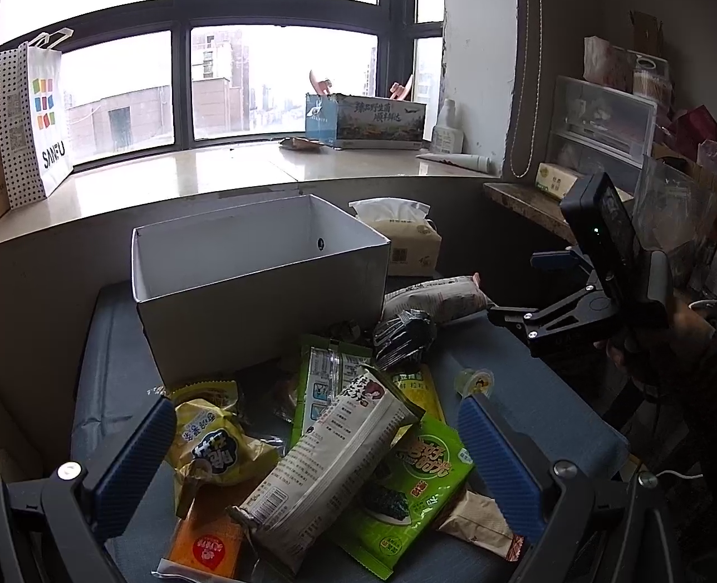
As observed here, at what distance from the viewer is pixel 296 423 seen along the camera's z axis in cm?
29.1

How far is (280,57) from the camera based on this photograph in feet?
3.004

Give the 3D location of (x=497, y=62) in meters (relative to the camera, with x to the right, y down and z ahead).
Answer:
(0.384, -0.594, 0.696)

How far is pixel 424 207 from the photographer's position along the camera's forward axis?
52.4 centimetres

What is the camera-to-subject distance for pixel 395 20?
3.114 ft

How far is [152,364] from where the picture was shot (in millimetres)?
354

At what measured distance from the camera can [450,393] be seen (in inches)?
14.63

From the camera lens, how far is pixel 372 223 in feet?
1.819

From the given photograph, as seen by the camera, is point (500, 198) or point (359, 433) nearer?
point (359, 433)

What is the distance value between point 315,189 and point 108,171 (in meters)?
0.590

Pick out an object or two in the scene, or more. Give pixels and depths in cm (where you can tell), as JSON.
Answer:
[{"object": "green seaweed packet", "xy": [409, 491], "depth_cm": 24.9}, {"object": "printed carton", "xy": [365, 121], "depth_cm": 88.4}, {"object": "orange packet", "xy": [209, 547], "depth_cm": 18.6}, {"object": "long white packet", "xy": [326, 469], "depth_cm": 22.4}, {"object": "blue-grey table", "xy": [549, 413], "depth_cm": 34.7}, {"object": "cluttered shelf", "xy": [604, 135]}]

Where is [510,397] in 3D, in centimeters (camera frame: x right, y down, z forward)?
(18.5, 12.4, 36.9)

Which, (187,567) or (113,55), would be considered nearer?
(187,567)

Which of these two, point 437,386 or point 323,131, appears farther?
point 323,131

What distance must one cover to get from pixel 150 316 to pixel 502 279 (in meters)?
1.005

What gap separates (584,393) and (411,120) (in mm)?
1196

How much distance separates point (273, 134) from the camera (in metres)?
1.037

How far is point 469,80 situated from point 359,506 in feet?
3.293
